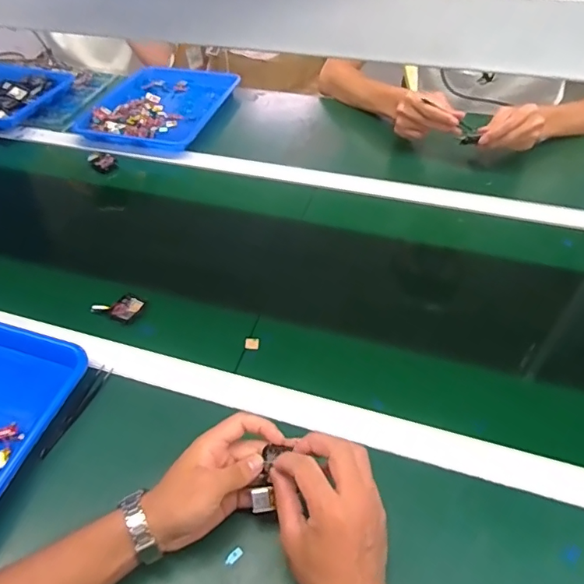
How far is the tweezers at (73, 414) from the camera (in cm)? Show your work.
Edges: (103, 367), (39, 458)
Actual size across the line of sight ≈ 12.4 cm
Apparent size = √((103 - 39)² + (458 - 367)²) = 111 px
Focal length ≈ 500 px
Distance from the camera = focal length · actual size / apparent size = 500 · 12.4 / 111 = 55.9 cm
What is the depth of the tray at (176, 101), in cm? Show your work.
Edges: (71, 129), (239, 79)
Actual size across the line of sight ≈ 37.4 cm
Apparent size = √((239 - 71)² + (129 - 79)²) = 175 px
Distance from the camera = focal length · actual size / apparent size = 500 · 37.4 / 175 = 106.9 cm
